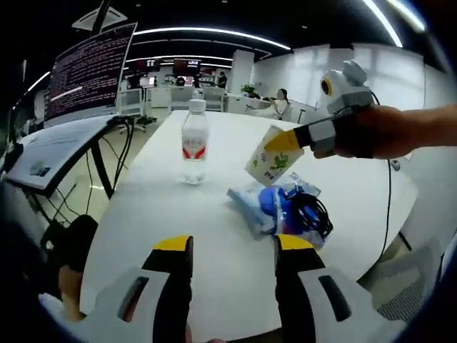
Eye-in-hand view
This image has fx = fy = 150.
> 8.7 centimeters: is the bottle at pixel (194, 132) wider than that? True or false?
false
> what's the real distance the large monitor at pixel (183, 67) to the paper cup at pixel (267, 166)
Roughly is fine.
344 centimeters
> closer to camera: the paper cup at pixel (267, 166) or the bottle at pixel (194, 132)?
the paper cup
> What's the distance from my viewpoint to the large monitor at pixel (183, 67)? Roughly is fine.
257 centimeters
